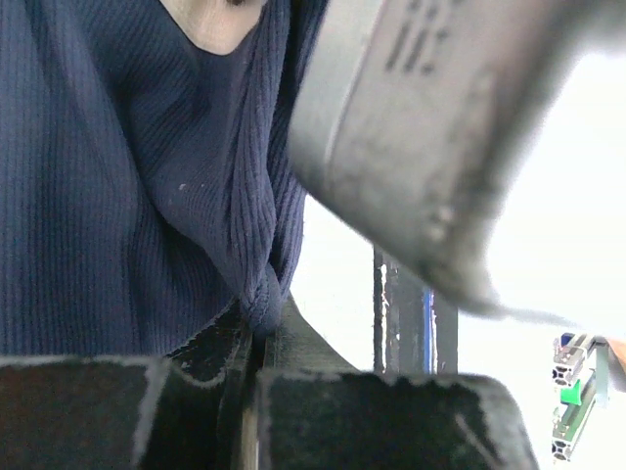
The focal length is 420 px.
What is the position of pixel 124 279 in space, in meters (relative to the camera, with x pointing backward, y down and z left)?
(-0.137, 0.015, 0.063)

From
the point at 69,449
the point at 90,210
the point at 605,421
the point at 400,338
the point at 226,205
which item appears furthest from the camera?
the point at 605,421

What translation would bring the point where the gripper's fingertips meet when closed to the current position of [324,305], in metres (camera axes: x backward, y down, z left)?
(-0.089, 0.021, -0.022)

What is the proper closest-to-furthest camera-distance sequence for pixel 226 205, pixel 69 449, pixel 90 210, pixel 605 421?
pixel 69 449 → pixel 226 205 → pixel 90 210 → pixel 605 421

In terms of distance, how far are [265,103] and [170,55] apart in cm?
5.7

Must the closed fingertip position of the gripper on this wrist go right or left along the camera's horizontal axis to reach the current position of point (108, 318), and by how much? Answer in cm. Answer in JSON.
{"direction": "left", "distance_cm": 5.2}

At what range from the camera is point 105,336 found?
0.13 m

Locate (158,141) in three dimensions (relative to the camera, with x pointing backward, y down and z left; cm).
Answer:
(-14.3, -3.2, 5.3)

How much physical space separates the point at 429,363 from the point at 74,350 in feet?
0.88

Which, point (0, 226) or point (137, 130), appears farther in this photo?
point (137, 130)

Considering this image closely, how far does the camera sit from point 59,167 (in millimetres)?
125

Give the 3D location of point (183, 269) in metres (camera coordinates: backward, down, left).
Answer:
(-0.152, 0.013, 0.048)

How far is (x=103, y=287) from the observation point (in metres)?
0.13

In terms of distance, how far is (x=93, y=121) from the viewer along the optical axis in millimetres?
129

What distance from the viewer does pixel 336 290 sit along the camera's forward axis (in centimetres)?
24.6

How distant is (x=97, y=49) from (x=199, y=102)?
3.5 centimetres

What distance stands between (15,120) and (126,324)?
7.1 cm

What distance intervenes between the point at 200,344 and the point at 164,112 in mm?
92

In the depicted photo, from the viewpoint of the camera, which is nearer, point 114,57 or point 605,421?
point 114,57

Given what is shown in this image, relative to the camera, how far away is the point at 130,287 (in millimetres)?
139

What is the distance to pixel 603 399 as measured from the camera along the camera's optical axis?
2.875 feet

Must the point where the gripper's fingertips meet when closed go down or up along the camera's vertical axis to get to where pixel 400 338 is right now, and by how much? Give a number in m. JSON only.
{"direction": "down", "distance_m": 0.055}

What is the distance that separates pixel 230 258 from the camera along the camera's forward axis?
0.11m

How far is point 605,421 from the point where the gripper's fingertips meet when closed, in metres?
1.04

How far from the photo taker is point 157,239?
14.5 centimetres

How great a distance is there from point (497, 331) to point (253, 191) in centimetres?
42.7

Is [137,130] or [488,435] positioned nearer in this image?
[488,435]
